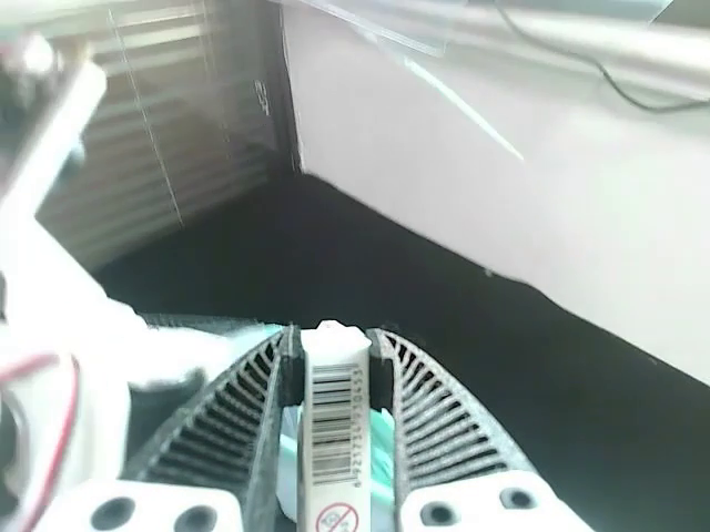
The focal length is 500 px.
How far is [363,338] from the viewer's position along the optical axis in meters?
0.128

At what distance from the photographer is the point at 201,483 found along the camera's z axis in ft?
0.268

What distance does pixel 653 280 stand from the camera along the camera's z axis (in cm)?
39.0

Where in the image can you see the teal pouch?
(378, 436)

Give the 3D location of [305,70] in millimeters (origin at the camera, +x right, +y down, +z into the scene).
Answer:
(-53, -217, 578)

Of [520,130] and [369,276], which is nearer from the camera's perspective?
[520,130]

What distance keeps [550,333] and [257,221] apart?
409mm

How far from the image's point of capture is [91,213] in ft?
1.885

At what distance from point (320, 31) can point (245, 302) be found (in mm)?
303

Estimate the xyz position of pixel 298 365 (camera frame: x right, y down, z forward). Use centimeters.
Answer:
(-1.3, 2.6, 12.2)

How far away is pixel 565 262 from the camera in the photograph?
0.445m

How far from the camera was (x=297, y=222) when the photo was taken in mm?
696

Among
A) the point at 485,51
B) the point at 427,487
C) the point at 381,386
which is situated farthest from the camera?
the point at 485,51

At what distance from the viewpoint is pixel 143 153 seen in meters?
0.581

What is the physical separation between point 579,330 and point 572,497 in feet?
0.537

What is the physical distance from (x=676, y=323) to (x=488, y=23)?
0.270m

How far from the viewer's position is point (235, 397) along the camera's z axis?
0.339ft

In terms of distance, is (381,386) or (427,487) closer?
(427,487)

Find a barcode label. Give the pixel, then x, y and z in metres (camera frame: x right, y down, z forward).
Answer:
(333, 427), at (-0.005, 0.042, 0.125)
